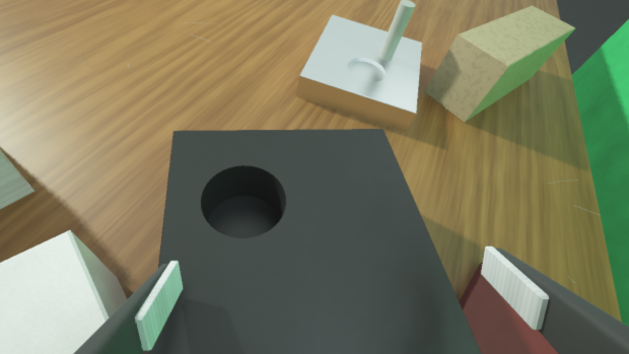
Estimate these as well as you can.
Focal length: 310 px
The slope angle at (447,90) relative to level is 90°.
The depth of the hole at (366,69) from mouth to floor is 0.3 centimeters.
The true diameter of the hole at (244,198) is 3.4 centimeters.
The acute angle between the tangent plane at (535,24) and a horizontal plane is 0°.
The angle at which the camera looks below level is 53°.
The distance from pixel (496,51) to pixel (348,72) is 10.9 centimeters.
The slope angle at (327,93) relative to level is 90°.
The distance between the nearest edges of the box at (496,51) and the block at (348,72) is 1.3 centimeters.
